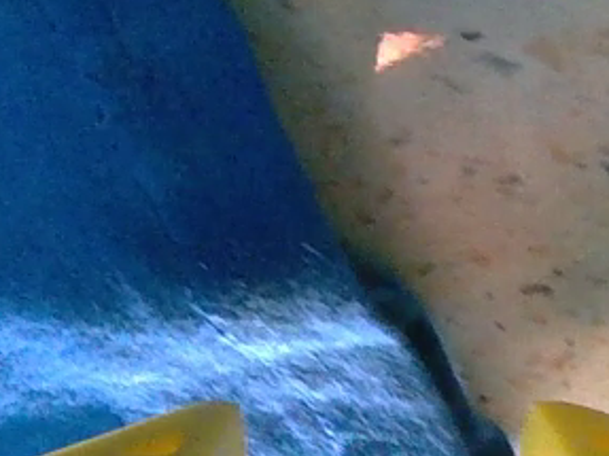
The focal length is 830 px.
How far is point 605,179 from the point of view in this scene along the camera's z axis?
82mm

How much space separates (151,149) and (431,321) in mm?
40

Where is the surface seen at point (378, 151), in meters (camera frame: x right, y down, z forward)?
(0.008, -0.008, 0.085)

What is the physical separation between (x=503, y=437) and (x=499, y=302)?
0.095 feet

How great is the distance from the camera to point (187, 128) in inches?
3.29

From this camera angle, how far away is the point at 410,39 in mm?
74

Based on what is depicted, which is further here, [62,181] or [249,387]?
[249,387]

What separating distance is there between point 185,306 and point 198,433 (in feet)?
0.068

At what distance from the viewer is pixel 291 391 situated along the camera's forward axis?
0.367ft

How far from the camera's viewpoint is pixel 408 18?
0.238 feet

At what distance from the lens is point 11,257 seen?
0.334ft

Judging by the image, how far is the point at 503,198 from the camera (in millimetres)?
87

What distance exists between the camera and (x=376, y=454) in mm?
115

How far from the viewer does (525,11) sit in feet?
0.230

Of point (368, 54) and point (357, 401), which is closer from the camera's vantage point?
point (368, 54)

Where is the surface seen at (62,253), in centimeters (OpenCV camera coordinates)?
(-2.8, 0.3, 9.9)

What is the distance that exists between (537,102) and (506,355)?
0.040m

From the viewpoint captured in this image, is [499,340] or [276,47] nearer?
[276,47]

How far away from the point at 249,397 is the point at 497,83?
0.058 metres

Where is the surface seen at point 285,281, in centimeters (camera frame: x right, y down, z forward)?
(-0.2, 0.6, 9.6)
